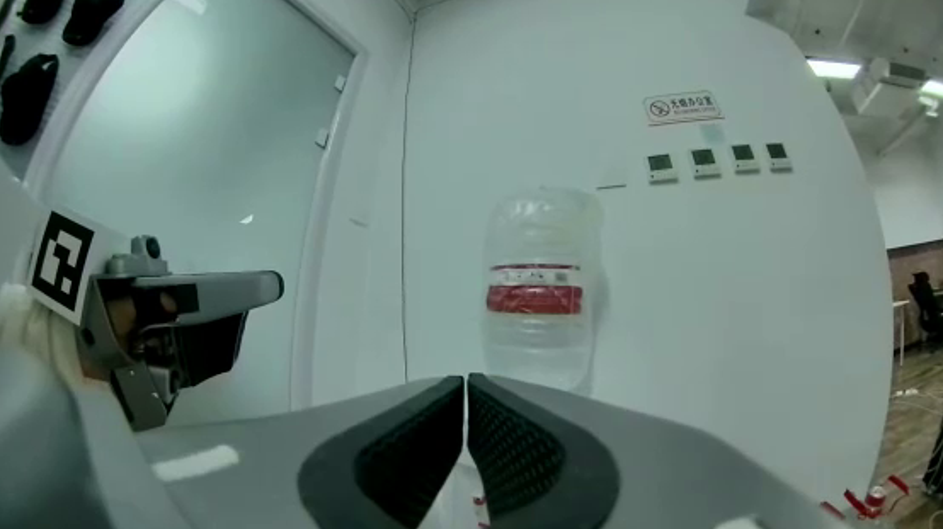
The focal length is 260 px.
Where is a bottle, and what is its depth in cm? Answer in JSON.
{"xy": [538, 290], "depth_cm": 50.4}
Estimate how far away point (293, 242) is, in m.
0.901
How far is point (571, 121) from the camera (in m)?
0.818
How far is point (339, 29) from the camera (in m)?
1.043
